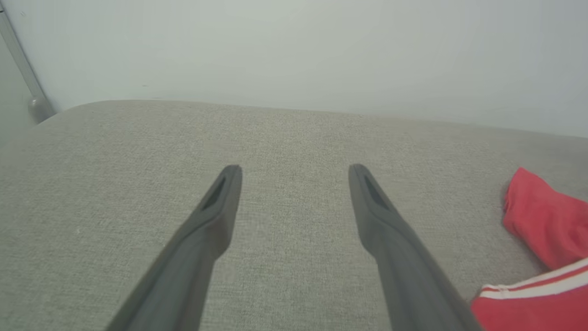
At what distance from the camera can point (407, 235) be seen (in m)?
0.070

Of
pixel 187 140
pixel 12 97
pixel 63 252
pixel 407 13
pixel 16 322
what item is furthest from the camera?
pixel 12 97

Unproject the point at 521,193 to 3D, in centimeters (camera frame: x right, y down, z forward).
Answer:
(22.0, 2.7, 24.9)

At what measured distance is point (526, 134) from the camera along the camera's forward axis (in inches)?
15.81

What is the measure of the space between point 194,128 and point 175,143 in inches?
1.62

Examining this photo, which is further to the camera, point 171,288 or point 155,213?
point 155,213

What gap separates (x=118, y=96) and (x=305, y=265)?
2.175 ft

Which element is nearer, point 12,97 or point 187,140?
point 187,140

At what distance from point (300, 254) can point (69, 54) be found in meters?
0.709

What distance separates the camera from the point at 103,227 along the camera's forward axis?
8.89 inches

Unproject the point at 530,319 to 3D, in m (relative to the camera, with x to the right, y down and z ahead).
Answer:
(0.144, 0.094, 0.155)

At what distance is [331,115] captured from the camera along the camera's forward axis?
42.2cm

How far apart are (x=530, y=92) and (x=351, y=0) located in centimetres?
45.4

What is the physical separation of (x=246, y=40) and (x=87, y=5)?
32.4 cm

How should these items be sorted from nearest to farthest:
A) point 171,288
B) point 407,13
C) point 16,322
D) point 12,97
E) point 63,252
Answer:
1. point 171,288
2. point 16,322
3. point 63,252
4. point 407,13
5. point 12,97

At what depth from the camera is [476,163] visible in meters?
0.320

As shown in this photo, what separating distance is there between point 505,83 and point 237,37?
1.926 feet

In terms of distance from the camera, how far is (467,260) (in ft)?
0.700

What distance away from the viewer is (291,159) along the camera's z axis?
0.305m

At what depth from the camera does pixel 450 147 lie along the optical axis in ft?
1.134

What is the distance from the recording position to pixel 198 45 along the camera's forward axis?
55.7 cm

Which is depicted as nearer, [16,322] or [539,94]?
[16,322]

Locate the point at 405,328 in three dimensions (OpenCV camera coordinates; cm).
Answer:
(2.4, 3.5, 5.7)
